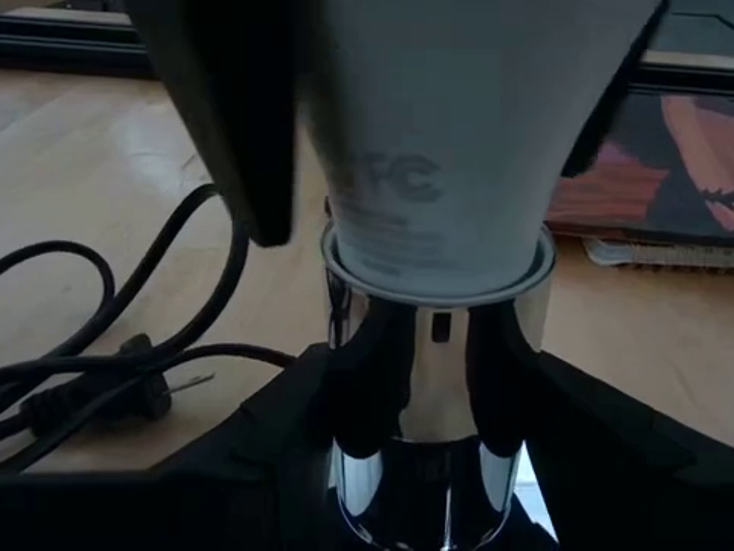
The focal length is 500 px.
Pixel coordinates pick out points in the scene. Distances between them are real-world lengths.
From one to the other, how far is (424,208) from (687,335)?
15.9 centimetres

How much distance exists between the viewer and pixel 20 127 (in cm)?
31.3

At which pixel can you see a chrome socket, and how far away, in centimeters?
[439,383], 8.2 centimeters

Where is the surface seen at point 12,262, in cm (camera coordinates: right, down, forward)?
(-13.9, -0.5, 19.7)

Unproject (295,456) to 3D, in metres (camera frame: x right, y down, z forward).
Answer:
(-0.010, 0.025, 0.067)

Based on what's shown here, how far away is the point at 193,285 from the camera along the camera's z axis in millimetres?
201

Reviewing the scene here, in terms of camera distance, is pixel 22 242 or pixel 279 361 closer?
pixel 279 361

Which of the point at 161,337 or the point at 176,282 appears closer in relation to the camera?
the point at 161,337

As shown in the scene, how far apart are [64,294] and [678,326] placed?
23.6cm

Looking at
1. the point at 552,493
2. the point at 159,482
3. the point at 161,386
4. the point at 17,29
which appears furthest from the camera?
the point at 17,29

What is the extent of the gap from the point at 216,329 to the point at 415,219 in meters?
0.133

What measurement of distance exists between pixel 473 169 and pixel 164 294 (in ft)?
0.541

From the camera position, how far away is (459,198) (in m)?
0.066

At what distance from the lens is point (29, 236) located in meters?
0.226

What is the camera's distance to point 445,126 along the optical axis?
0.191 ft

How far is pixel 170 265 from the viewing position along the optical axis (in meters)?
0.210

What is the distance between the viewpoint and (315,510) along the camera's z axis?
81 mm

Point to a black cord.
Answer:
(57,360)

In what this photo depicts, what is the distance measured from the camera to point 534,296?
0.080 metres
